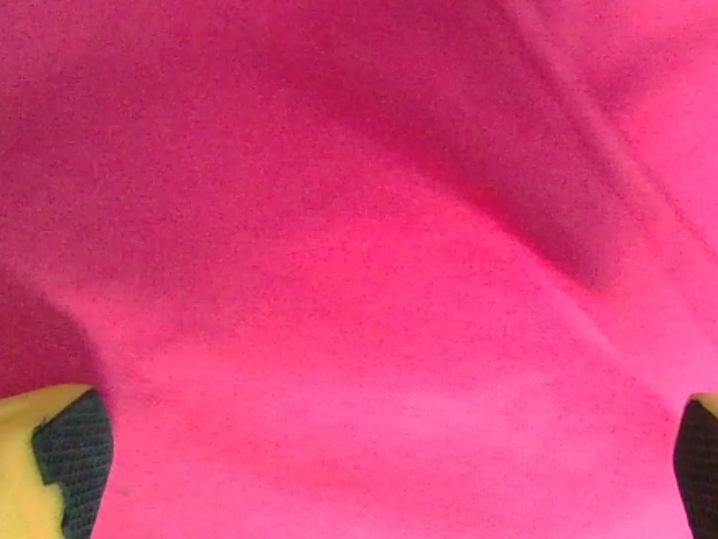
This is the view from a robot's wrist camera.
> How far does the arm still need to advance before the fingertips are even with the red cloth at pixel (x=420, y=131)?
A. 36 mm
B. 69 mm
A
